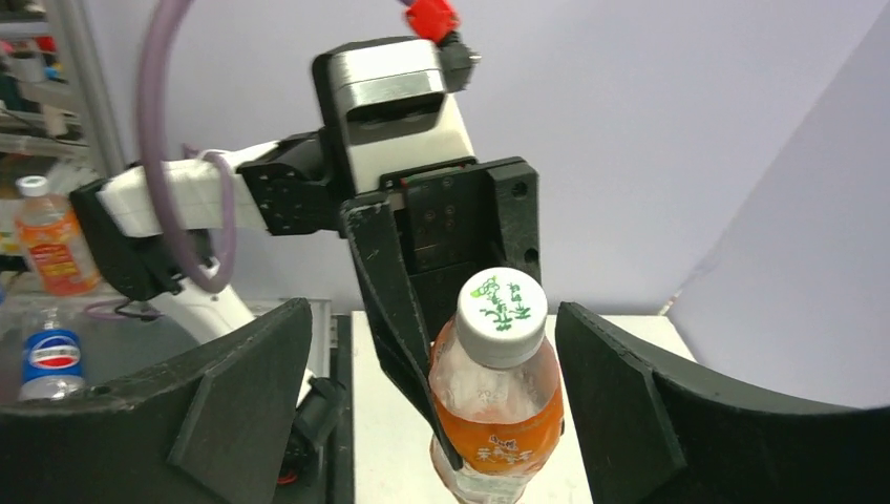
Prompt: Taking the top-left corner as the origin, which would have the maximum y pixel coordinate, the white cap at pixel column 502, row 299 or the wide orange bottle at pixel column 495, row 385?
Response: The wide orange bottle.

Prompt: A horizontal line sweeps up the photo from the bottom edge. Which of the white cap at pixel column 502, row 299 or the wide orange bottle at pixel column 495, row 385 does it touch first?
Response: The wide orange bottle.

